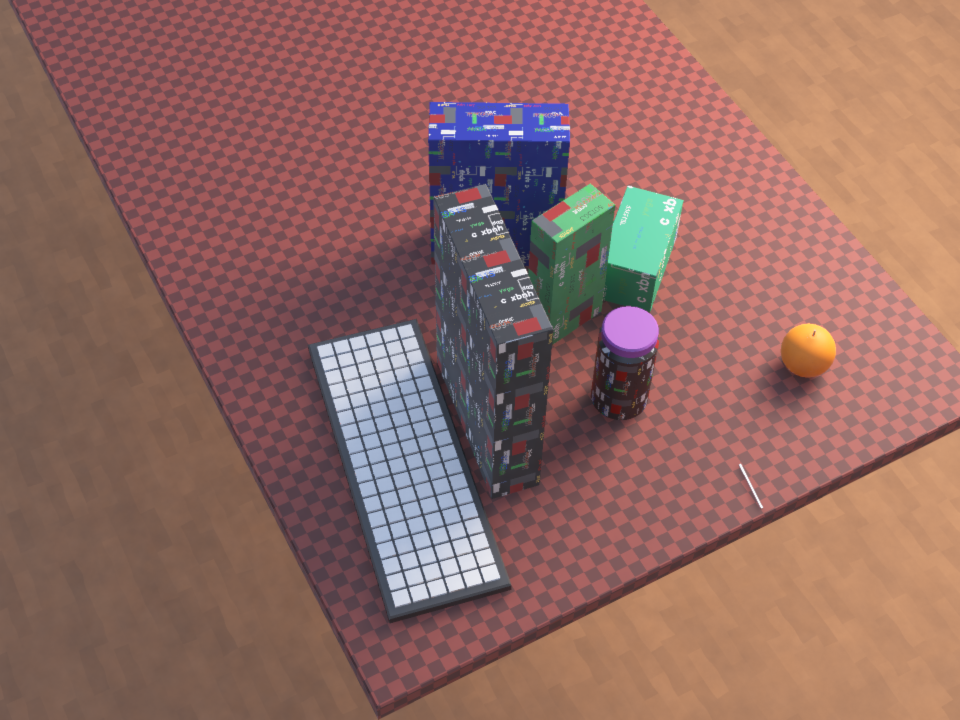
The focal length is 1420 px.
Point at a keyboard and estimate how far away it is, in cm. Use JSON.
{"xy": [407, 472], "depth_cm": 152.7}
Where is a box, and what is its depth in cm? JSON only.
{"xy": [491, 339], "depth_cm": 131.7}
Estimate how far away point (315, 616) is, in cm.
228.4
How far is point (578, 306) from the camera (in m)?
1.627
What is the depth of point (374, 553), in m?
1.474
